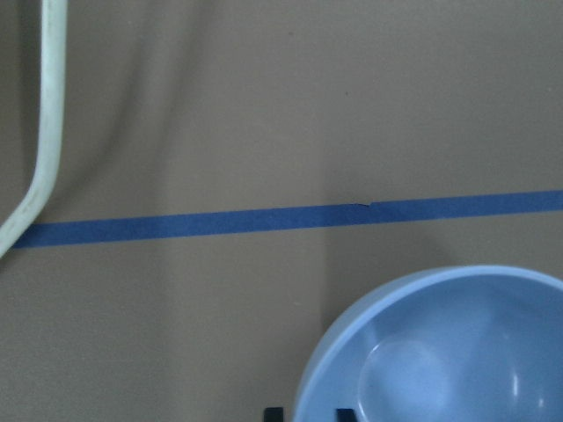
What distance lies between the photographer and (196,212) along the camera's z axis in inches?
7.18

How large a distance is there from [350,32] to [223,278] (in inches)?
4.93

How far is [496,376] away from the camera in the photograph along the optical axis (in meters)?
0.192

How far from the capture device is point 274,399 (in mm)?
192

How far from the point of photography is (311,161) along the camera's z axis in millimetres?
186

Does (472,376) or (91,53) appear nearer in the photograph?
(91,53)

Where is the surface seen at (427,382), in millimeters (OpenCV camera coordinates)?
(69, 80, 192)

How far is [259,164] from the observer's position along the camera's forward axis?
0.184 metres

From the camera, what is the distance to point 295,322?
0.626ft

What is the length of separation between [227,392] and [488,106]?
0.182 metres

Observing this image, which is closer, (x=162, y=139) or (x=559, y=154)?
(x=162, y=139)

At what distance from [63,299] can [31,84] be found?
92 millimetres

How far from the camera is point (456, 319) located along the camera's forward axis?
0.187m

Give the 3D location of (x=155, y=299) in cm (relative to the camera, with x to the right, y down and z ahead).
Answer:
(-5.6, 3.9, 18.3)

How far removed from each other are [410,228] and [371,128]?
5.0cm

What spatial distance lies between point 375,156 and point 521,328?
0.336 ft

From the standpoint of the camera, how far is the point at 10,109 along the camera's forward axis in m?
0.170

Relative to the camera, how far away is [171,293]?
18.3cm

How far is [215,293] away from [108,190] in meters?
0.065

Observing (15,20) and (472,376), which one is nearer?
(15,20)

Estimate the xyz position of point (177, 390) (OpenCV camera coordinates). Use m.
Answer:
(-0.048, 0.082, 0.187)
